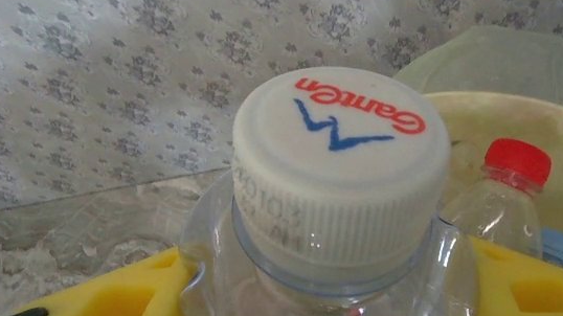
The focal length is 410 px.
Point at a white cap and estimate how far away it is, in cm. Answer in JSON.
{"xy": [341, 150], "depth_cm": 6.6}
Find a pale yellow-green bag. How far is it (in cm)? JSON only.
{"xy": [497, 82], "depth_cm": 23.7}
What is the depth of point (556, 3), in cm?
42.0
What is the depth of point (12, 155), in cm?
59.8
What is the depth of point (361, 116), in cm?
7.3
